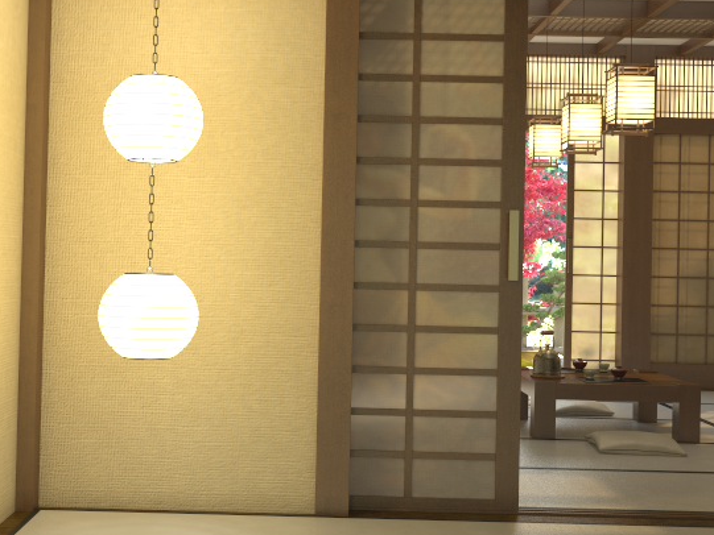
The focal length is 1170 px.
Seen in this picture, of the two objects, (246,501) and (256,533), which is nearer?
(256,533)

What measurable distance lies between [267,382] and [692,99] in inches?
264

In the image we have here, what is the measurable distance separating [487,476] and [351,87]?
1758mm

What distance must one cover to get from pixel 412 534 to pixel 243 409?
0.88m

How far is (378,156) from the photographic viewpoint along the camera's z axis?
505cm

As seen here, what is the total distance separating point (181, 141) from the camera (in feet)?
13.5

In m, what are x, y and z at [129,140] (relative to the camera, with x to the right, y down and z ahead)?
(-0.80, -0.45, 4.07)

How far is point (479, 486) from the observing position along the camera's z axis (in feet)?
16.7

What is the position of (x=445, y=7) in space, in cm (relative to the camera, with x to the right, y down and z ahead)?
(38, -113, 506)

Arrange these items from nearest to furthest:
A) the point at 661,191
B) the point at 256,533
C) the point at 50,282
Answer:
the point at 256,533
the point at 50,282
the point at 661,191

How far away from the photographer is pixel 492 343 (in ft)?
16.7

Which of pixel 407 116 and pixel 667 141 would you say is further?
pixel 667 141

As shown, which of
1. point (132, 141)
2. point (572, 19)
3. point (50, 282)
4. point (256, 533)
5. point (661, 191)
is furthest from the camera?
point (661, 191)

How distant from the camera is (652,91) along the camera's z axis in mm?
6468

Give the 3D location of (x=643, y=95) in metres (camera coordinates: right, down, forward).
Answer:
(1.56, -0.94, 6.47)

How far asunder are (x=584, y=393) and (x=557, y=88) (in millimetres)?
3943

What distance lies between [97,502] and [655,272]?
670 cm

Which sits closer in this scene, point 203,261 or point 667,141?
point 203,261

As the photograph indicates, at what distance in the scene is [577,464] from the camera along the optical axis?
6.31 m

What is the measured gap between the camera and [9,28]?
176 inches

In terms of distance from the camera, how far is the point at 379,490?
506 cm

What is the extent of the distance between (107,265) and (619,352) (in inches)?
253

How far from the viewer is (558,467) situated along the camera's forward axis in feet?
20.4
